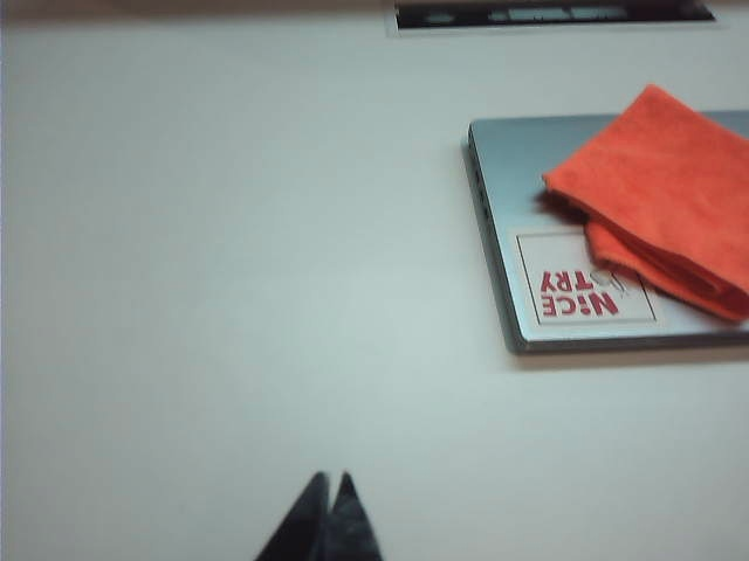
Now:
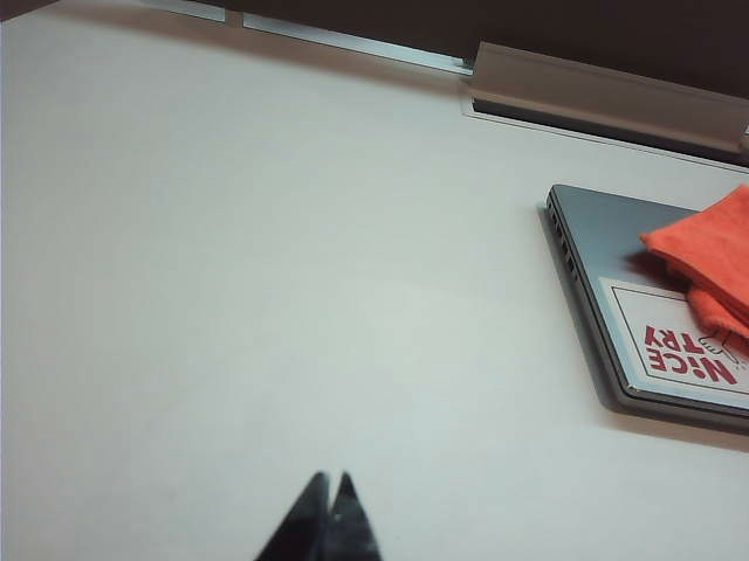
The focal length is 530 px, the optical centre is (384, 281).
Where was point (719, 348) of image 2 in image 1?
[608, 279]
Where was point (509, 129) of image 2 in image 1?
[432, 44]
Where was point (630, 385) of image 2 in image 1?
[524, 338]
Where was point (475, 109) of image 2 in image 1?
[399, 24]
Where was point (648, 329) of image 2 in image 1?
[545, 275]
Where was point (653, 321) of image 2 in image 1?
[550, 266]
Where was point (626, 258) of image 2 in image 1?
[534, 198]
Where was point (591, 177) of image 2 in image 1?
[517, 86]
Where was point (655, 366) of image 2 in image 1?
[547, 313]
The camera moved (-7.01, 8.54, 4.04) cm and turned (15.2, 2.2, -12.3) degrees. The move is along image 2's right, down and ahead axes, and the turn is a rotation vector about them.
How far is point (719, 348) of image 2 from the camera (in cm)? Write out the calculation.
In image 1: (608, 279)
Lens distortion: small
With the camera's turn undone = (608, 279) rotated by (-15.2, -2.2, 12.3) degrees = (574, 469)
Parallax in x = 574 − 719 = -145 px
Pixels from centre = 574 − 384 = 190 px
Depth = (focal length × move right − pixels from centre × move ahead) / parallax = (530 × (-7.01) − 190 × 4.04) / (-145) = (-3715.3 − 767.6) / (-145) = -4482.9 / (-145) = 30.9 cm
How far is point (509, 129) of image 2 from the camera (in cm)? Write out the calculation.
In image 1: (432, 44)
Lens distortion: small
With the camera's turn undone = (432, 44) rotated by (-15.2, -2.2, 12.3) degrees = (440, 210)
Parallax in y = 210 − 129 = 81 px
Pixels from centre = 210 − 281 = -71 px
Depth = (focal length × move down − pixels from centre × move ahead) / parallax = (530 × 8.54 − (-71) × 4.04) / 81 = (4526.2 − (-286.84)) / 81 = 4813.04 / 81 = 59.4 cm
